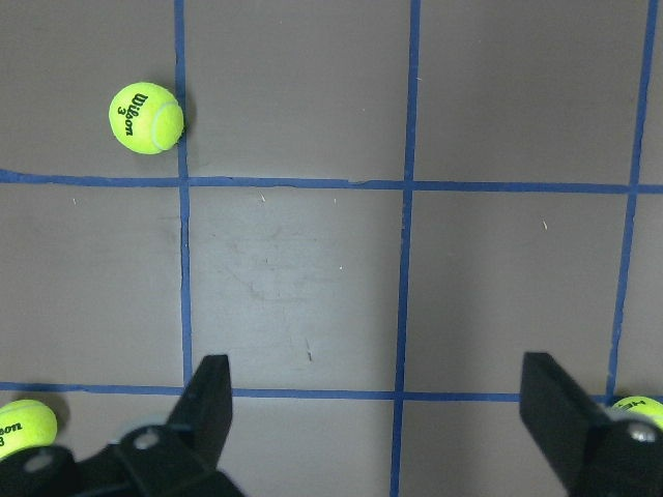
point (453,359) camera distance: 54.5 cm
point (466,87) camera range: 50.1 cm
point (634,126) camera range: 50.6 cm
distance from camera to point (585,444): 10.7 cm
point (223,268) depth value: 53.1 cm
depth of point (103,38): 49.5 cm
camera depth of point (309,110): 50.5 cm
